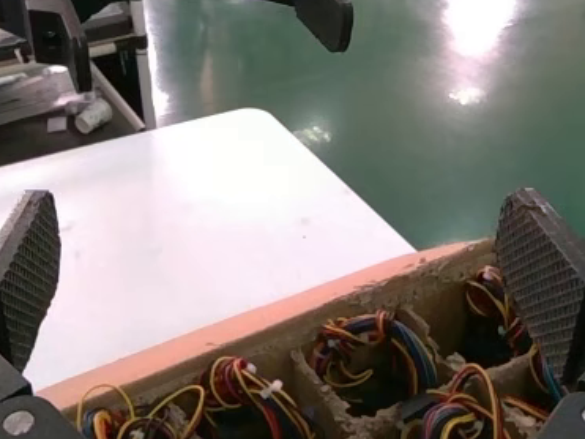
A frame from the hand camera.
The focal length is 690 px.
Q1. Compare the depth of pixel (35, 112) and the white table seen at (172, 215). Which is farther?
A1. Pixel (35, 112).

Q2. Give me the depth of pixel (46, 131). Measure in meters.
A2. 1.798 meters.

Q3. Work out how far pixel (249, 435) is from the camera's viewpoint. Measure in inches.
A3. 17.8 inches.

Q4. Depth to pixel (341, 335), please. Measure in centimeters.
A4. 47.2 centimeters.

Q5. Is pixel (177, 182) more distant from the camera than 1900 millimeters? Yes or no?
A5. No.

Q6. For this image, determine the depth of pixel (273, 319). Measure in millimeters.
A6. 487 millimeters.

